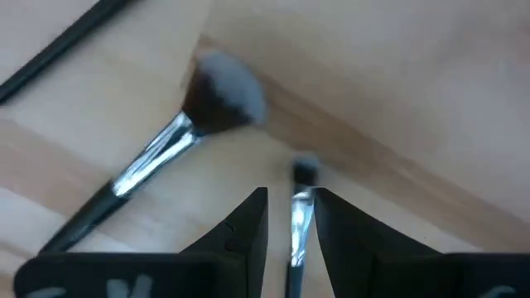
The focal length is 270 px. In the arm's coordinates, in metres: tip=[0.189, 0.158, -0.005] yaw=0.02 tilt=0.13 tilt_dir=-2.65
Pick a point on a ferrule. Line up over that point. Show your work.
Ferrule: pixel (300, 210)
Going straight down, the gripper lands at: (292, 179)
Offset right in the image ≈ 0.004 m
Offset up in the image ≈ -0.015 m
Image right, in the arm's axes = (cos(yaw), sin(yaw)) = (cos(0.02), sin(0.02)) = (1.000, 0.020)
Image up, in the arm's axes = (-sin(yaw), cos(yaw)) = (-0.020, 1.000)
Move = offset right * image right + offset up * image up = 0.004 * (1.000, 0.020) + (-0.015) * (-0.020, 1.000) = (0.004, -0.015) m
Target = tip + move = (0.189, 0.158) + (0.004, -0.015) = (0.193, 0.143) m
Length of the move = sqrt(0.004^2 + (-0.015)^2) = 0.016 m
Lined up already (within 0.02 m)? 0.016 < 0.02, so yes
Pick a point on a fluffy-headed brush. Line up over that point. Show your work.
Fluffy-headed brush: pixel (217, 98)
Going straight down, the gripper lands at: (292, 179)
Offset right in the image ≈ -0.031 m
Offset up in the image ≈ 0.037 m
Image right, in the arm's axes = (cos(yaw), sin(yaw)) = (cos(0.02), sin(0.02)) = (1.000, 0.020)
Image up, in the arm's axes = (-sin(yaw), cos(yaw)) = (-0.020, 1.000)
Move = offset right * image right + offset up * image up = -0.031 * (1.000, 0.020) + 0.037 * (-0.020, 1.000) = (-0.032, 0.036) m
Target = tip + move = (0.189, 0.158) + (-0.032, 0.036) = (0.157, 0.194) m
Length of the move = sqrt((-0.032)^2 + 0.036^2) = 0.048 m
Lined up already (within 0.02 m)? 0.048 >= 0.02, so no
